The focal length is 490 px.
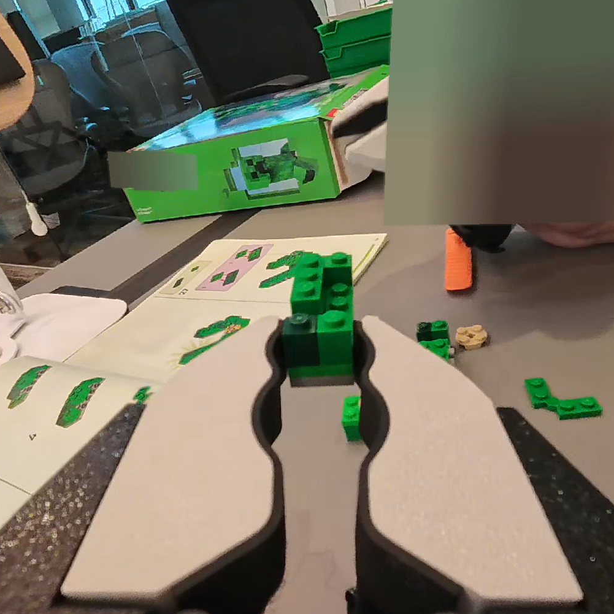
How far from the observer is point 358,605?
155 mm

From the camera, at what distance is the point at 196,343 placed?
329 mm

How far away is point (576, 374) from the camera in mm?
218

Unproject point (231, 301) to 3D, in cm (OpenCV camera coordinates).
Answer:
(-5.5, -0.1, 37.0)

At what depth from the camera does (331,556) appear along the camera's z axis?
0.571 feet

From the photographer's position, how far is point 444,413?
0.300ft

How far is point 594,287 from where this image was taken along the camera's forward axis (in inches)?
10.66

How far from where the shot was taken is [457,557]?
0.210 ft

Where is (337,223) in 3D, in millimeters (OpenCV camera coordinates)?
(28, -70, 448)

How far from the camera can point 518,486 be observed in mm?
75

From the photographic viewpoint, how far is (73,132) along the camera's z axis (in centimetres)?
318.4
